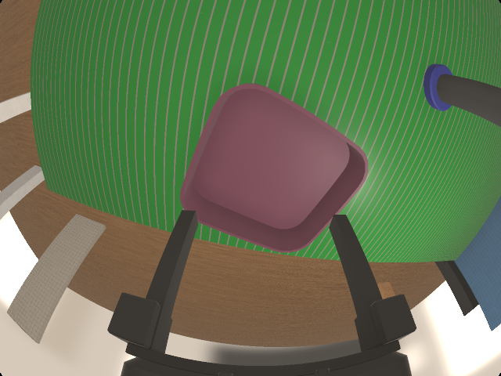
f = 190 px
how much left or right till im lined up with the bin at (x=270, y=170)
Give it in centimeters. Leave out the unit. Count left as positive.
-1.6

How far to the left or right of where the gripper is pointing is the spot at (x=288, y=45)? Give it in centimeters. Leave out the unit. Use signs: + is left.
-3.6

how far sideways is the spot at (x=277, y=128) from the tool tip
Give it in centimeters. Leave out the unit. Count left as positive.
-2.4

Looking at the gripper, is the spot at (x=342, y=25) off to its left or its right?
right

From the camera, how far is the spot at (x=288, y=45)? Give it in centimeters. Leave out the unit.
21.1

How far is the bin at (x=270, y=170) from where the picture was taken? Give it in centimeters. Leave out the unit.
31.1

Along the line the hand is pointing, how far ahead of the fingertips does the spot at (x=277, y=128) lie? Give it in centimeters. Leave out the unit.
17.2

